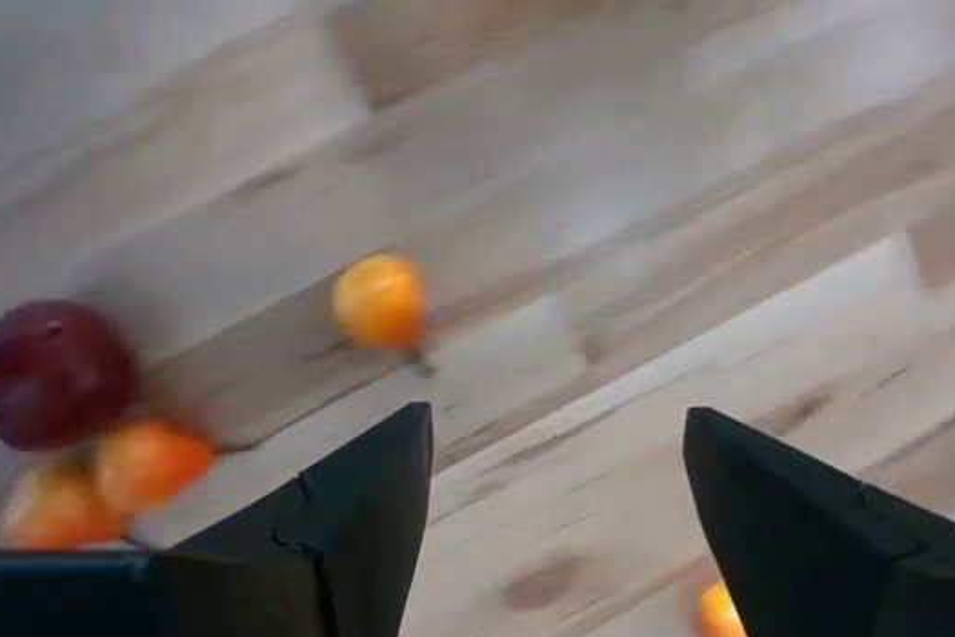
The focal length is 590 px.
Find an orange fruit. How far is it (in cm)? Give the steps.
Pixel: (153, 457)
Edge pixels: (134, 423), (171, 498)
Apparent size = sqrt((171 - 134)**2 + (498 - 423)**2) = 84 px
Real size ~ 2.9 cm
Distance = focal length * real size / apparent size = 590 * 2.9 / 84 = 20.4 cm
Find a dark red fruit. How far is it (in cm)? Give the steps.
Pixel: (48, 370)
Edge pixels: (2, 317), (89, 433)
Apparent size = sqrt((89 - 2)**2 + (433 - 317)**2) = 145 px
Real size ~ 4.3 cm
Distance = focal length * real size / apparent size = 590 * 4.3 / 145 = 17.5 cm
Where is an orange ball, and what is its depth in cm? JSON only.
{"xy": [59, 517], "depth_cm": 19.5}
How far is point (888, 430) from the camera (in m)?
0.258
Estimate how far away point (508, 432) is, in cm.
23.7
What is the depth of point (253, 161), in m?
0.212
